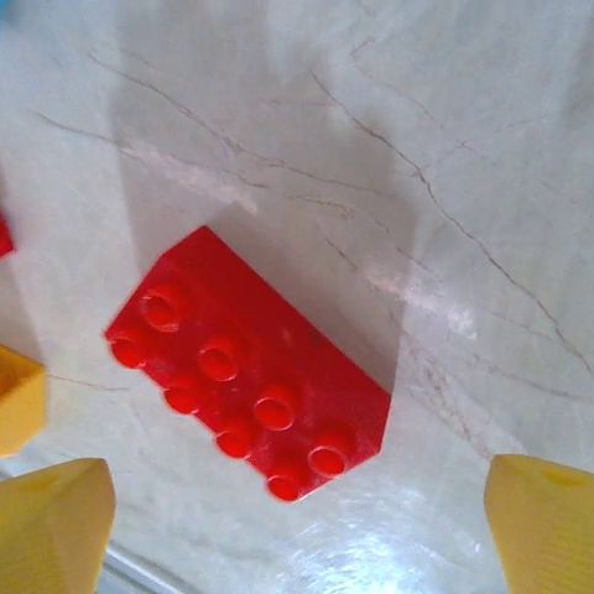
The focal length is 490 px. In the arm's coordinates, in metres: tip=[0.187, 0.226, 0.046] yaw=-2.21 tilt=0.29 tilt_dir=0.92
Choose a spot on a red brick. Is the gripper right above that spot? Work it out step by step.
Red brick: at (246, 384)
Going straight down, the gripper lands at: (318, 427)
Offset right in the picture ≈ -0.016 m
Offset up in the picture ≈ 0.008 m
Picture right, in the arm's axes = (cos(yaw), sin(yaw)) = (cos(-2.21), sin(-2.21)) = (-0.597, -0.803)
Picture up, in the arm's axes = (-sin(yaw), cos(yaw)) = (0.803, -0.597)
Move = offset right * picture right + offset up * picture up = -0.016 * (-0.597, -0.803) + 0.008 * (0.803, -0.597) = (0.016, 0.008) m
Target = tip + move = (0.187, 0.226) + (0.016, 0.008) = (0.203, 0.234) m
Length of the move = sqrt(0.016^2 + 0.008^2) = 0.018 m
Lined up (within 0.02 m)? 0.018 < 0.02, so yes
